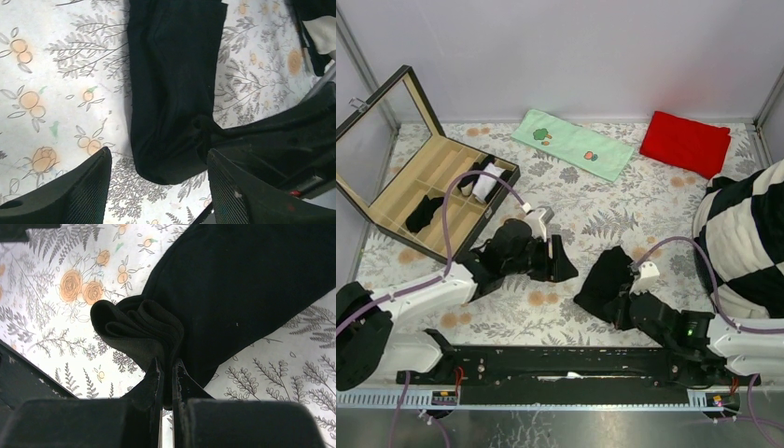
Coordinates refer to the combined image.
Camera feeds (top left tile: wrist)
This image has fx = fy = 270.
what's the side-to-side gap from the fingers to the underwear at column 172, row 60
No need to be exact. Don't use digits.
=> one centimetre to the right
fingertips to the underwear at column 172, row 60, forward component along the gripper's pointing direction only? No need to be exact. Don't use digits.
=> eleven centimetres
